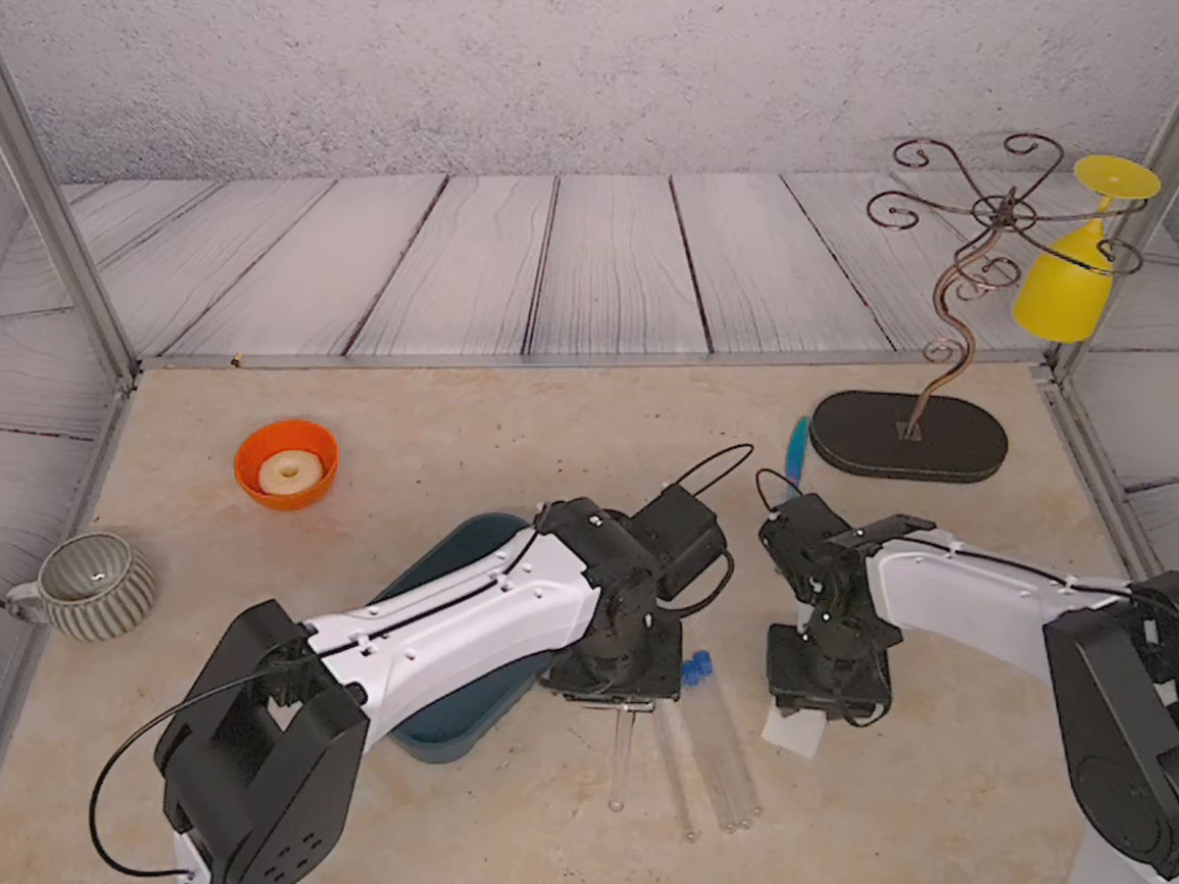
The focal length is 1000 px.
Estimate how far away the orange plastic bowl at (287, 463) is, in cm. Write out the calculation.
Edge pixels: (251, 499), (323, 427)
Actual size ≈ 10.8 cm
Size in pixels = √((323 − 251)² + (499 − 427)²) = 102 px
Distance = focal length × actual size / size in pixels = 1000 × 10.8 / 102 = 105.9 cm
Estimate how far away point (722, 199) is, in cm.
110.7
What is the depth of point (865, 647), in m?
0.780
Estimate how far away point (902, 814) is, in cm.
88.0
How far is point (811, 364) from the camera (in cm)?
124.2
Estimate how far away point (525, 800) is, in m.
0.883
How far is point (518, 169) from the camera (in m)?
1.082
